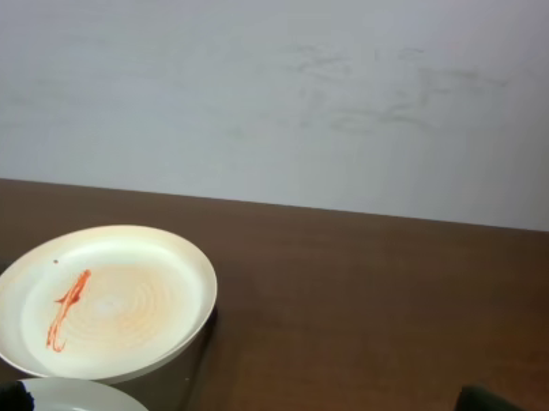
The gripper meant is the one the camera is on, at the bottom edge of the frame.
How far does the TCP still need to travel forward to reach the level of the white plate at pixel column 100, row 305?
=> 10.2 inches
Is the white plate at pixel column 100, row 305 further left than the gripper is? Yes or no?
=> yes
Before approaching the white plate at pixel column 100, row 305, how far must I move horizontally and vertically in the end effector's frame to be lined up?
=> left: 4.9 inches and down: 5.5 inches
